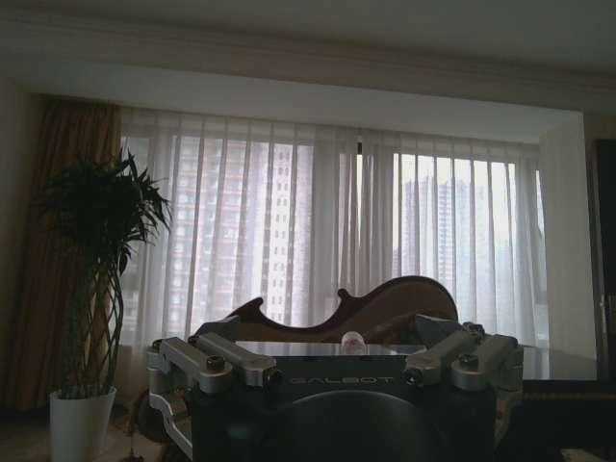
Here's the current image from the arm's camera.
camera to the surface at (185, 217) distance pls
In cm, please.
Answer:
Somewhere near 298.4 centimeters.
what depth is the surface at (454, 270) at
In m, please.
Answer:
Maybe 3.246 meters.
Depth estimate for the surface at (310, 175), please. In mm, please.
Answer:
3164 millimeters, roughly.
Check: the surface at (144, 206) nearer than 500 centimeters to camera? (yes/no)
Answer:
yes
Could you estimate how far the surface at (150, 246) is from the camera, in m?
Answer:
Roughly 2.920 meters from the viewpoint.
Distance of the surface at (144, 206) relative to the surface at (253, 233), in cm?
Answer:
Looks like 87.9 centimeters.
